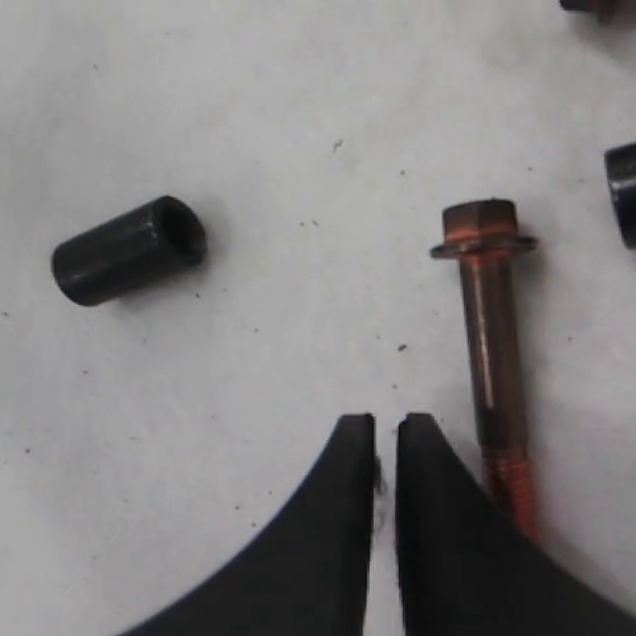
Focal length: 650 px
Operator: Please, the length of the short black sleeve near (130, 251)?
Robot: Estimated 3.8cm.
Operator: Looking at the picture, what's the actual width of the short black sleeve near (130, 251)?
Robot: Best guess: 1.7cm.
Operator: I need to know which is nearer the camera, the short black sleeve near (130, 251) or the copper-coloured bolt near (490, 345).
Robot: the copper-coloured bolt
